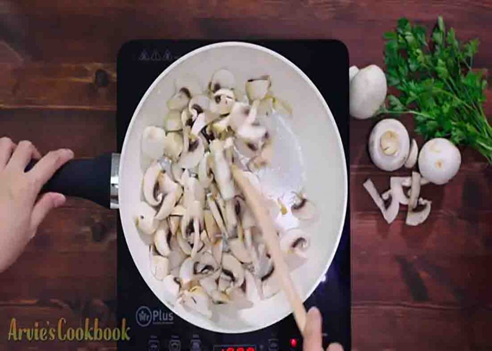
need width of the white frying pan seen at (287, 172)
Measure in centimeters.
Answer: 27.8
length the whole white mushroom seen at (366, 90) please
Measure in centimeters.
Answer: 5.8
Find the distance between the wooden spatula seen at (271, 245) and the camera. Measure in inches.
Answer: 37.7
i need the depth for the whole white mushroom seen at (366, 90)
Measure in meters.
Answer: 1.003
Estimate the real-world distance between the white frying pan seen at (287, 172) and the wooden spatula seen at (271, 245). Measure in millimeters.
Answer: 99
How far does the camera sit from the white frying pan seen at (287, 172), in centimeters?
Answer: 102.5
